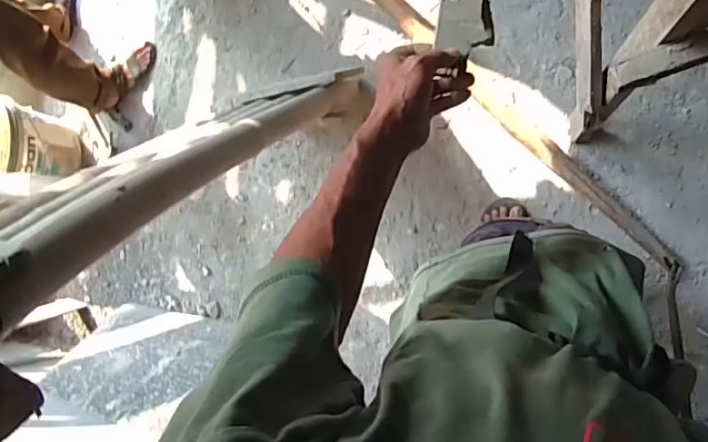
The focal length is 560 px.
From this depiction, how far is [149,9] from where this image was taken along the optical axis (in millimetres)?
1667

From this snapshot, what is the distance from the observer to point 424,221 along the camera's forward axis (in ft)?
4.63

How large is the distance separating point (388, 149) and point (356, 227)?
82 mm

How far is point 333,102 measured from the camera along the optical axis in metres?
1.19

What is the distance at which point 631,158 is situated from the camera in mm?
1247

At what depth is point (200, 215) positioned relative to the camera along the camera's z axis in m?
1.59

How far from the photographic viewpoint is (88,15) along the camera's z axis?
5.822ft

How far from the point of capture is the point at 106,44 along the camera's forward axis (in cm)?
170.4

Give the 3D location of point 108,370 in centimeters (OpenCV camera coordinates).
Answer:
(-66.2, 39.0, 132.9)

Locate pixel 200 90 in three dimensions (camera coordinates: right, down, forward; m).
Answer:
(-0.473, -0.359, 1.599)

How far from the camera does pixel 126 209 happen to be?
1.983 feet

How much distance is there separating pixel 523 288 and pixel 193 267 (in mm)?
1257

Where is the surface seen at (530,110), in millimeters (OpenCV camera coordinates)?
(425, -268, 1296)

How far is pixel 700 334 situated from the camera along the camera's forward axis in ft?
4.03
